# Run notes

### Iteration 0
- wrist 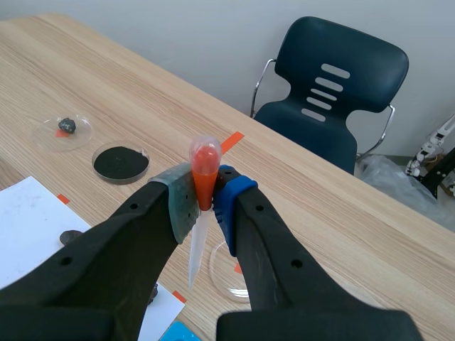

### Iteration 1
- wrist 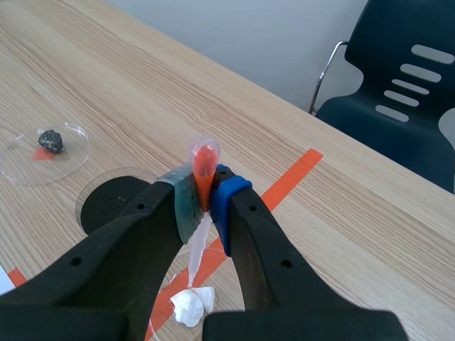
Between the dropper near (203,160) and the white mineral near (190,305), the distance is 164 millimetres.
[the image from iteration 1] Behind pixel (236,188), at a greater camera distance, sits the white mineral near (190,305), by 116 millimetres.
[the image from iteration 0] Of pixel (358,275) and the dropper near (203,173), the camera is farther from pixel (358,275).
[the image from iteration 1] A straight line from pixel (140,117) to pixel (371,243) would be 310 millimetres long.
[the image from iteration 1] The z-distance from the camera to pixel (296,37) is 882 millimetres.
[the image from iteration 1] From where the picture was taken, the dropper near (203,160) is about 95 millimetres away.
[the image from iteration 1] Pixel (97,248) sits 66 millimetres from the camera.
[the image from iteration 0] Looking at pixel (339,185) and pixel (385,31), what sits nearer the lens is pixel (339,185).
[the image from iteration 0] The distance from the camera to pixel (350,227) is 462 millimetres.
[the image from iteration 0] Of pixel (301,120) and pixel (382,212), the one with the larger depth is pixel (301,120).
